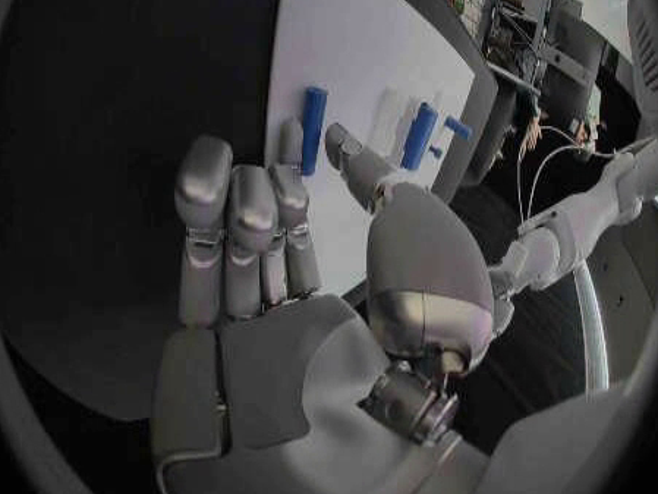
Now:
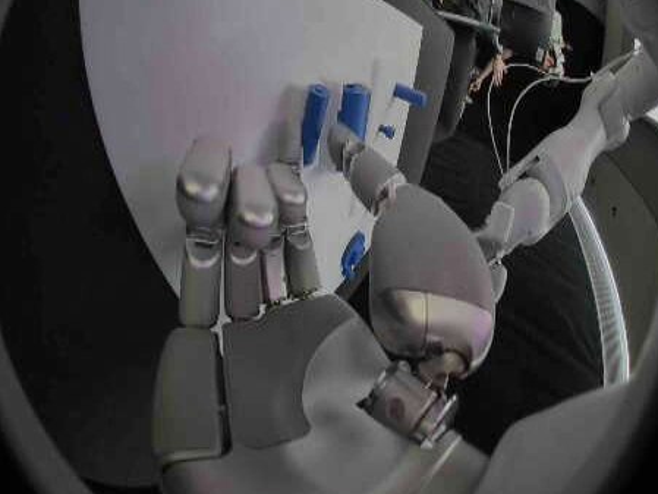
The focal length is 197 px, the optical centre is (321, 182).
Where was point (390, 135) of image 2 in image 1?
[437, 157]
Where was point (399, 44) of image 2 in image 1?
[455, 83]
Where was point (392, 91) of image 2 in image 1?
[444, 121]
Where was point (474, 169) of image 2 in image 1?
[494, 225]
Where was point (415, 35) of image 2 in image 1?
[467, 76]
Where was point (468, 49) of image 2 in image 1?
[508, 105]
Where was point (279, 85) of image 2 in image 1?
[381, 83]
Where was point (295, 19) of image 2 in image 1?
[400, 41]
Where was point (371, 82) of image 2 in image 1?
[432, 107]
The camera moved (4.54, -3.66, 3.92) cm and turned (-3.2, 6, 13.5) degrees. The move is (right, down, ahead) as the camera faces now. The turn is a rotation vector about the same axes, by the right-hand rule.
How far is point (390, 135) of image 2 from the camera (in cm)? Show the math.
Match in image 1: (437, 157)
Lens distortion: too large to triangulate
Depth ≈ 23.4 cm
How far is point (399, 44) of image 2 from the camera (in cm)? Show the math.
Match in image 1: (455, 83)
Lens distortion: too large to triangulate
Depth ≈ 21.8 cm
